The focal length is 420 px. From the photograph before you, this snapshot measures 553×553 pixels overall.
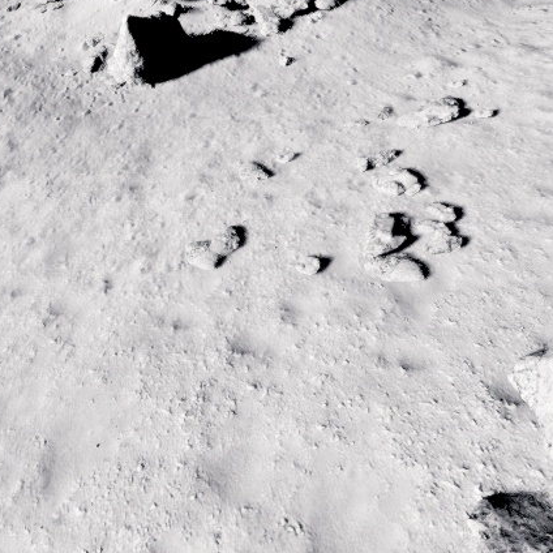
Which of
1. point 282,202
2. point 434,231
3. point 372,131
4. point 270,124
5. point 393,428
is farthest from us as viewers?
point 270,124

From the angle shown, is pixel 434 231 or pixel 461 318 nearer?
pixel 461 318

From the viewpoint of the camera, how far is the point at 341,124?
1271cm

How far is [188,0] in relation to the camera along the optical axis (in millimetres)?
21020

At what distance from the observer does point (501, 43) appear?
15.4m

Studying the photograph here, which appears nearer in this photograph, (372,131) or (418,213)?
(418,213)

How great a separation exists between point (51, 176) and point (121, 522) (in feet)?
36.3

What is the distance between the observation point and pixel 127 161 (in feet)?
44.2

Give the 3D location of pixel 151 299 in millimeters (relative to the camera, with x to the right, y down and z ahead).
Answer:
(-2469, 467, 8688)

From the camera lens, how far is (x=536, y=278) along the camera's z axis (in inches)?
268

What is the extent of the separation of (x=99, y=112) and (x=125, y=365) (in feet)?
39.8

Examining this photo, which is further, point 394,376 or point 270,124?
point 270,124

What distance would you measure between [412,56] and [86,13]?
16.5m

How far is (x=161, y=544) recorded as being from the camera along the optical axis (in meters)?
5.28

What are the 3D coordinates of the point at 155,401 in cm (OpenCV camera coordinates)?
(-190, 200, 688)

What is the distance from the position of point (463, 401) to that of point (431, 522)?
5.49 ft

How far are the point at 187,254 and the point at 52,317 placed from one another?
290 cm

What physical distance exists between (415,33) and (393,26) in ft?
3.93

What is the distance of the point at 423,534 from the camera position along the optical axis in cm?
461

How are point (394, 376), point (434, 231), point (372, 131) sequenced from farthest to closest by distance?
point (372, 131), point (434, 231), point (394, 376)

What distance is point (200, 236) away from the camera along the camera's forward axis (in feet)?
32.5

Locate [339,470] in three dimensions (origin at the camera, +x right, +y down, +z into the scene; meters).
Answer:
(0.84, 2.54, 5.38)

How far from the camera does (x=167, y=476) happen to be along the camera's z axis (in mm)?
5901
